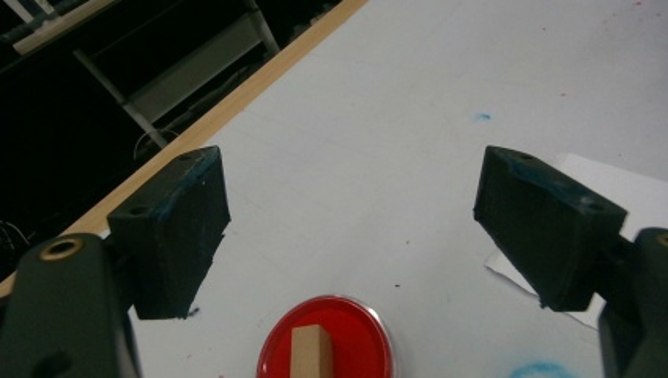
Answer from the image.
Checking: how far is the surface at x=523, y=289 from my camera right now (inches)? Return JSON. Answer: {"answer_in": 7.3}
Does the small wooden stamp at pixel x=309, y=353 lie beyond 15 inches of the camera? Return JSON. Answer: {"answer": false}
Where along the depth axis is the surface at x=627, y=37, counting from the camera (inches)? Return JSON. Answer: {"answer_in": 11.0}
